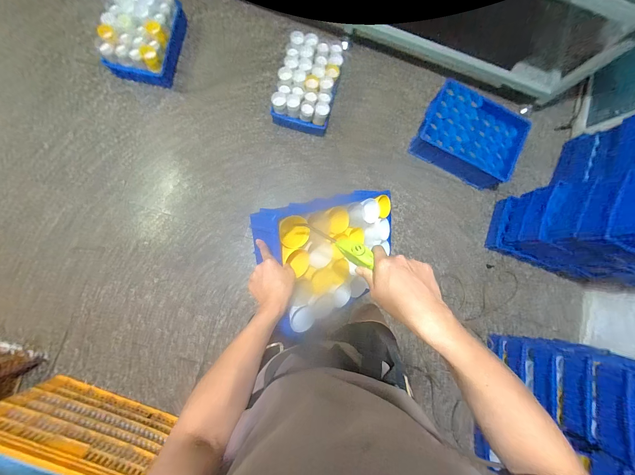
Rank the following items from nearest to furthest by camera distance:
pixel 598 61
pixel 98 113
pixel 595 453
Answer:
pixel 595 453
pixel 598 61
pixel 98 113

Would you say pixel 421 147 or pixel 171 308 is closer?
pixel 171 308

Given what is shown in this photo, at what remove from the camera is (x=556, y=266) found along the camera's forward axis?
1.158 meters

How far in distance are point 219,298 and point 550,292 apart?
63.14 inches

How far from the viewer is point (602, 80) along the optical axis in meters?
1.373

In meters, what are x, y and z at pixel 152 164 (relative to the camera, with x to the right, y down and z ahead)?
(-0.794, -0.353, 1.290)

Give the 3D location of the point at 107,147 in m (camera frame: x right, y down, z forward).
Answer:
(-1.020, -0.441, 1.302)

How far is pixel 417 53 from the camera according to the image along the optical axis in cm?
148.8

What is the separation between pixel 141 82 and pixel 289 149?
851mm

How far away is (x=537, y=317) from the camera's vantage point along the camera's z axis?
1.298 meters

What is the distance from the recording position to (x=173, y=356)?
3.835 feet

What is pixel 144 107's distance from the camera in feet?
4.483

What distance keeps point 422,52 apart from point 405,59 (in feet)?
0.334

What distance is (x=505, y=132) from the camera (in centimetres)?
133.8

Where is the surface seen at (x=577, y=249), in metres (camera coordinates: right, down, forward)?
(0.976, 0.044, 1.004)

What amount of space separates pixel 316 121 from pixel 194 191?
66.8 centimetres

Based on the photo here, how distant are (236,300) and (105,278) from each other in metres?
0.562

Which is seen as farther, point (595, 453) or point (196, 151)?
point (196, 151)

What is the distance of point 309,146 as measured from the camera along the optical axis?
1.361 metres

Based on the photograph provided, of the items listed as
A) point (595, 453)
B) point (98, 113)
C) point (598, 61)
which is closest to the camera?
point (595, 453)

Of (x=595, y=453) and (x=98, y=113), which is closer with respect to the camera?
(x=595, y=453)

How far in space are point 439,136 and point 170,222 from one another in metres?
1.317

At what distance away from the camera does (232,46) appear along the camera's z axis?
1481 millimetres
